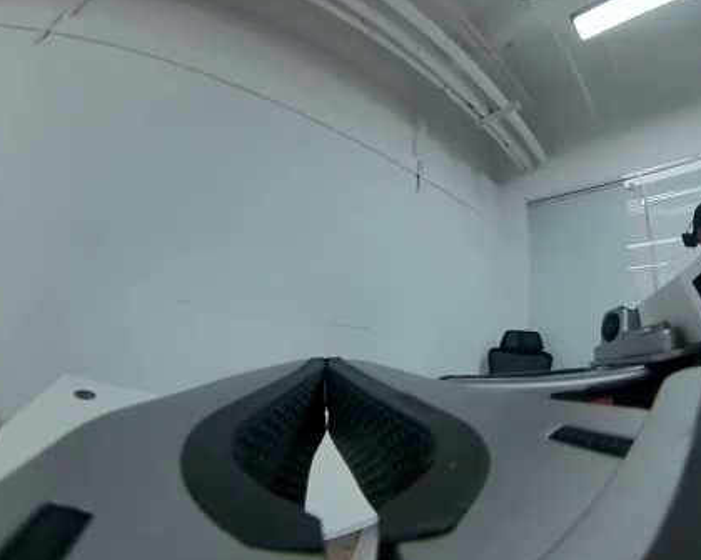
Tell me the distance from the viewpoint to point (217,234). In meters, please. 0.922 m
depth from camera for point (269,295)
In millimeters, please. 1049 mm
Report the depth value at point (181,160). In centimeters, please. 81.5 cm
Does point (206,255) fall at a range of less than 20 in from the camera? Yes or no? No
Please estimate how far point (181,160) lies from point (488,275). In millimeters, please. 2259 mm
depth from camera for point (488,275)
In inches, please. 79.8 in
